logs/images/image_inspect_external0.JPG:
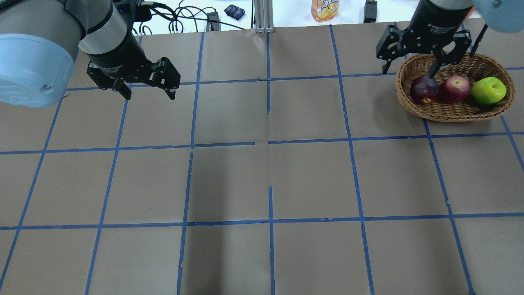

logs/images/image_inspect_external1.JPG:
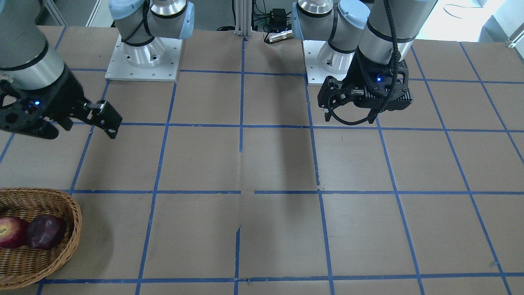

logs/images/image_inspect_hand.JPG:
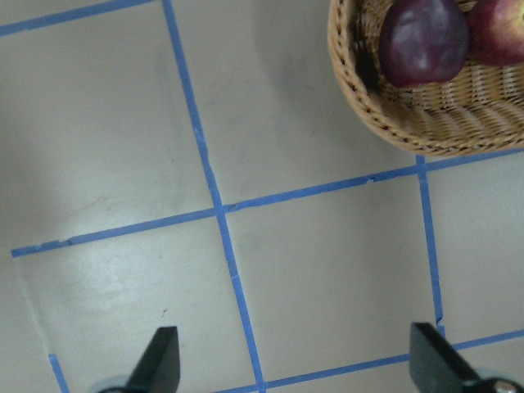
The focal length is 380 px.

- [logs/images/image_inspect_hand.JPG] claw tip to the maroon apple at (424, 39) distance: 0.309 m
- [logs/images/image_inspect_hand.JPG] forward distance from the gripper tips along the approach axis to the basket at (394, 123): 0.213 m
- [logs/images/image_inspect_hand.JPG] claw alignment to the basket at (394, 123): Right by 0.111 m and up by 0.104 m
